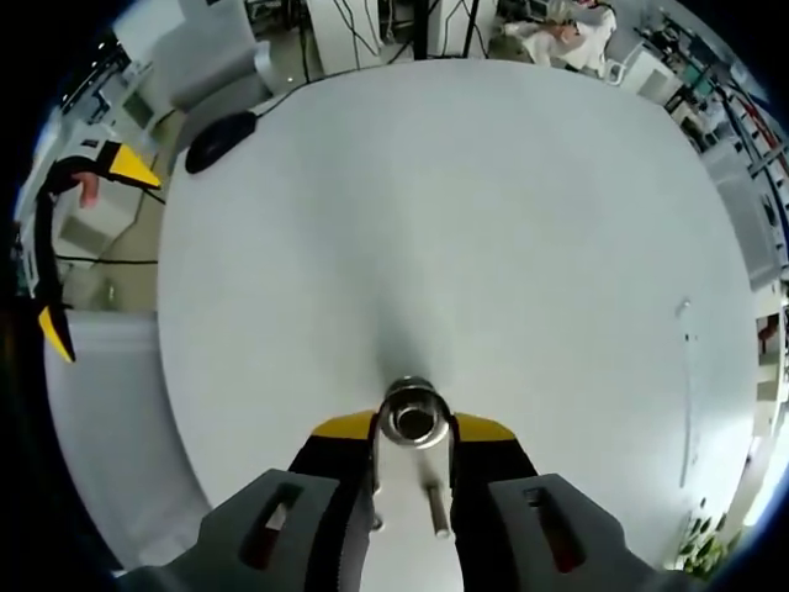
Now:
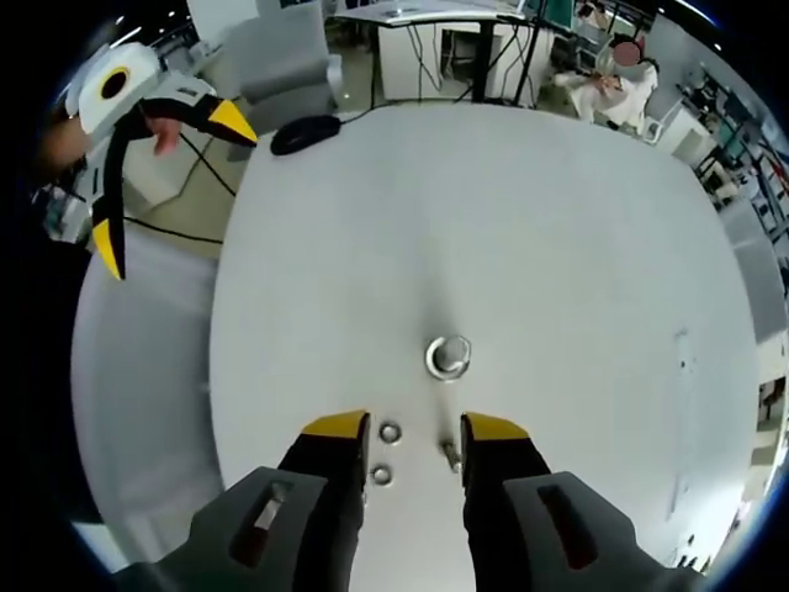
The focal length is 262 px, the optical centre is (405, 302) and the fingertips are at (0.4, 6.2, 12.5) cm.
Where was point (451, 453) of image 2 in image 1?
[436, 496]
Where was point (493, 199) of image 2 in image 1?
[451, 174]
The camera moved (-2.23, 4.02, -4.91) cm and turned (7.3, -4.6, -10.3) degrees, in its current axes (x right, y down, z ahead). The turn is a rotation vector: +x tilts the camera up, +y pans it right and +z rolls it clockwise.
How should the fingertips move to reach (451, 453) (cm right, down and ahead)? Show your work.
Match in image 1: (436, 496)
Lens distortion: too large to triangulate
Depth by eye ≈ 17.8 cm
Right of the camera ≈ 3.6 cm
Down from the camera ≈ 11.8 cm
From the fingertips = (right, down, depth) - fingertips = (3.6, 11.8, 17.8) - (0.4, 6.2, 12.5) = (3.2, 5.6, 5.3) cm
If I closed now, would that point be between the fingertips? no
